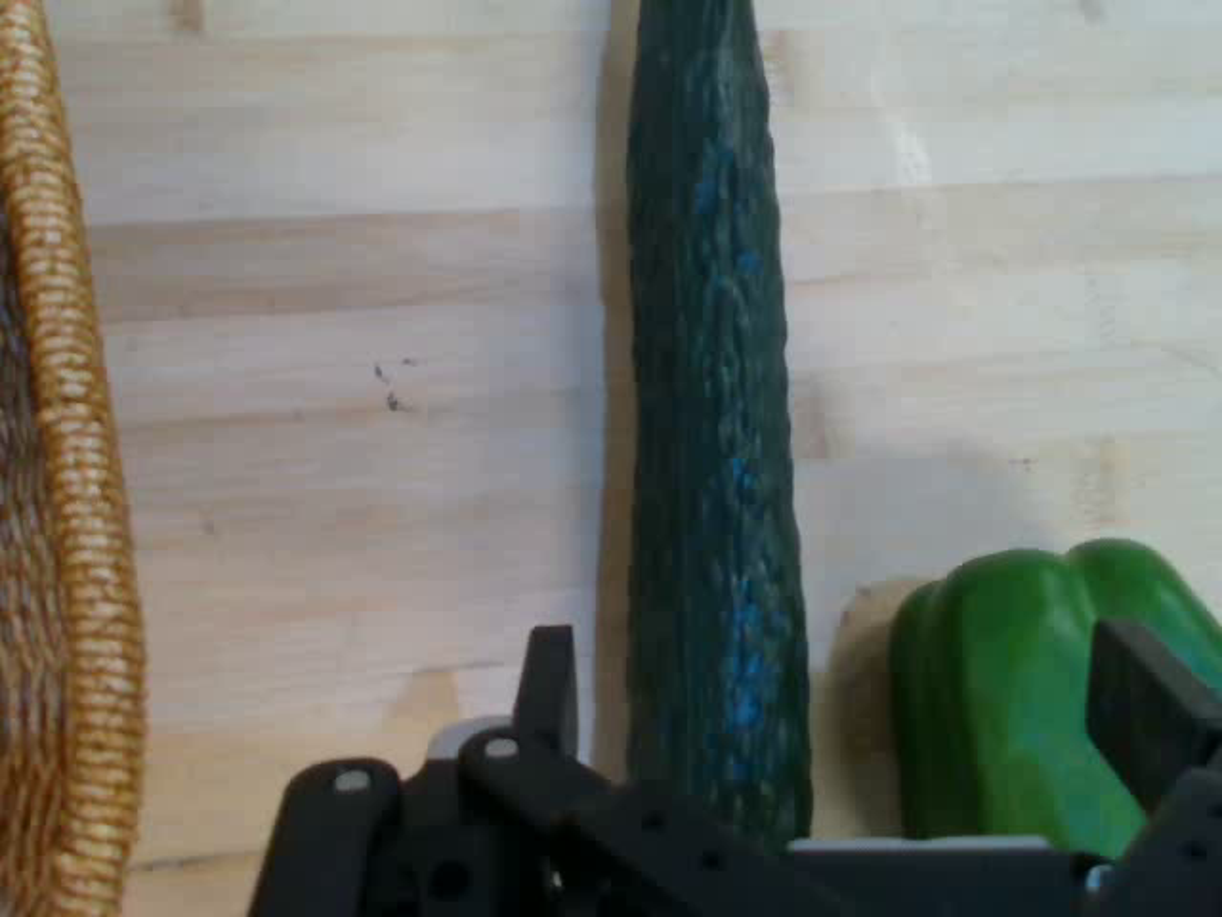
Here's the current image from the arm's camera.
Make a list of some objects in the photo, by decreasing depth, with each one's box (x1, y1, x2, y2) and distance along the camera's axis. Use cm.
1. dark green cucumber: [628, 0, 811, 846]; 23.4 cm
2. green bell pepper: [890, 541, 1222, 856]; 23.3 cm
3. brown wicker basket: [0, 0, 145, 917]; 18.0 cm

